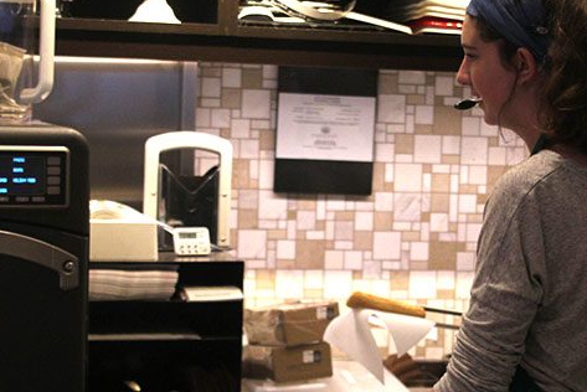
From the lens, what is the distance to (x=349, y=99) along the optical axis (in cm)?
331

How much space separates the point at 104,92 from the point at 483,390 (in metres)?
1.59

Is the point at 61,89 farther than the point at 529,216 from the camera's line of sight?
Yes

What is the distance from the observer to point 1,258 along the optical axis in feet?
7.75

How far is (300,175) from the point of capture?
3301 mm

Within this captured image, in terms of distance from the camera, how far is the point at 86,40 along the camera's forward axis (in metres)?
2.90

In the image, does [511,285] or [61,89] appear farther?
[61,89]

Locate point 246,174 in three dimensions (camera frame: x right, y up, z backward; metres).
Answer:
(-0.11, 0.05, -3.28)

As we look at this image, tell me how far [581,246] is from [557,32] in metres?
0.28

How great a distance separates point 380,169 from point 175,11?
0.61 meters

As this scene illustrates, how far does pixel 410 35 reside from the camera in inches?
120

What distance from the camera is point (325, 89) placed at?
10.8ft

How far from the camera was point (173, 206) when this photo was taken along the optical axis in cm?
306

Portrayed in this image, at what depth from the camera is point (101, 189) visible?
316 centimetres

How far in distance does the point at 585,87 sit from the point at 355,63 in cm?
132

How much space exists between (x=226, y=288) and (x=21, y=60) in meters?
0.60

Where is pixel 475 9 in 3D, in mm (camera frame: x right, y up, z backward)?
(249, 255, -1926)

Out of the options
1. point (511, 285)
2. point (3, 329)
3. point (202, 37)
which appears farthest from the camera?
point (202, 37)

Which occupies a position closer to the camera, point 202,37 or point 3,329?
point 3,329

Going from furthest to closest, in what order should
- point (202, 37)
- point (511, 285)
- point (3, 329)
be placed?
point (202, 37) > point (3, 329) > point (511, 285)

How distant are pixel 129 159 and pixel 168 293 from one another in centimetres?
54

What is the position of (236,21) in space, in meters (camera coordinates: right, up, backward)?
(-0.12, 0.36, -2.93)

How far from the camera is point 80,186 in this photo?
94.2 inches
